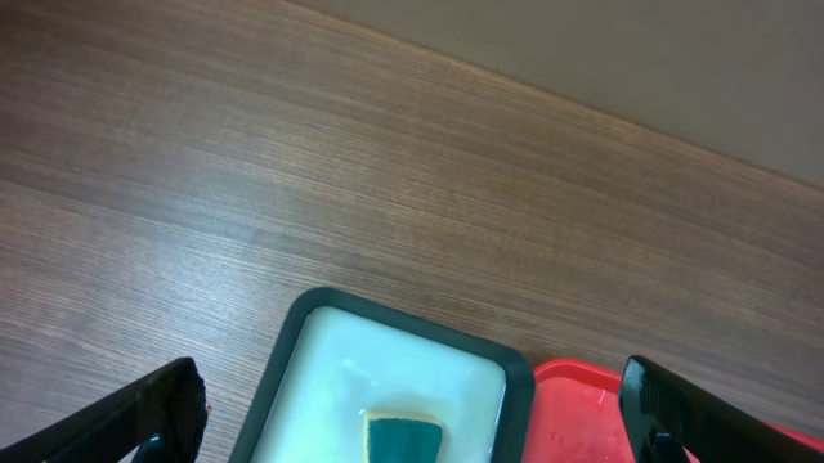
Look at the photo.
Relative to my fingertips, how far to the side is the sponge, in mm?
Left 5 millimeters.
Along the direction of approach, how far does the sponge lie ahead of the tips, in mm?
Roughly 126 millimeters.
How far do you have to raise or lower the gripper, in its own frame, to point straight at the sponge, in mm?
Down 182 millimeters.
